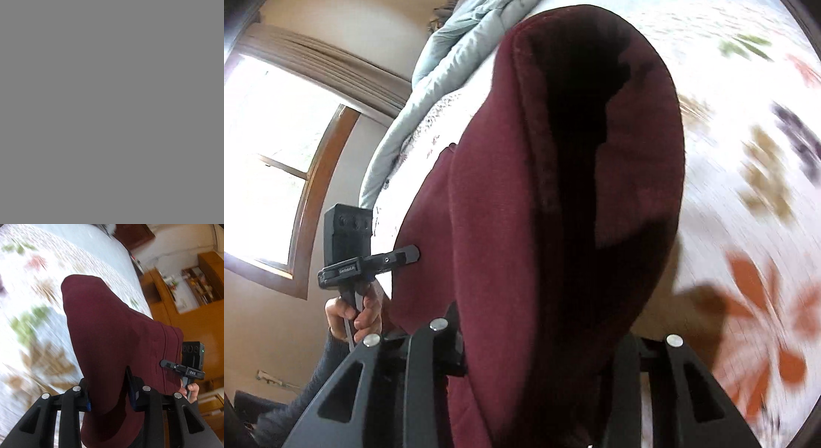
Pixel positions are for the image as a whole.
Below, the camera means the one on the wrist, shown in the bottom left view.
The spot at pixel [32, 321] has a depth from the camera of 16 centimeters.
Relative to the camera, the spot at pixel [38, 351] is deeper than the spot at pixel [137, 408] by 9 centimeters.
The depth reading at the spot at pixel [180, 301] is 195 centimeters.
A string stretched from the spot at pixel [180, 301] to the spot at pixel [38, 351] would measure 260 centimeters.
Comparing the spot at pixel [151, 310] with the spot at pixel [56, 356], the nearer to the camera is the spot at pixel [56, 356].
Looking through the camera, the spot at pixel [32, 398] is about 11 centimeters away.
